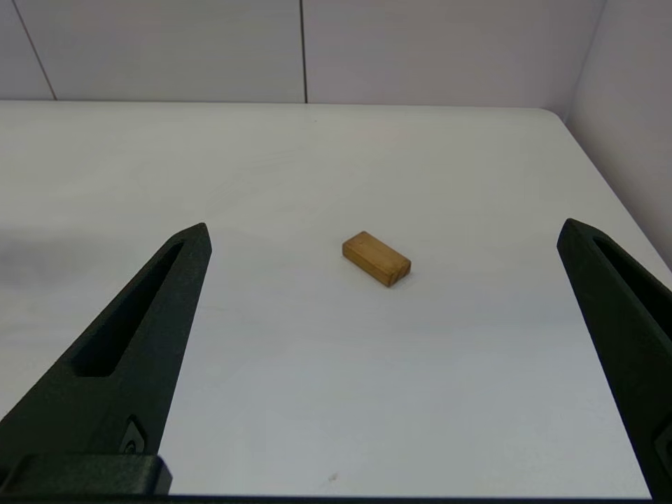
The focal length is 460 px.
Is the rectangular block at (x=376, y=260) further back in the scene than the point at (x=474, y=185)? no
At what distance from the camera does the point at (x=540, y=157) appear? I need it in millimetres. Its depth is about 597 millimetres.
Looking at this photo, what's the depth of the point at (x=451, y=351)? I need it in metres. Estimated at 0.356 metres.
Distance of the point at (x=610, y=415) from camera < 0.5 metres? yes
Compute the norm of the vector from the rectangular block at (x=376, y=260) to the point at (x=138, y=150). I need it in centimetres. That's roughly 35.3 centimetres.
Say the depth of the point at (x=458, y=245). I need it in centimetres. The camera is 45.3 centimetres from the point at (x=458, y=245).
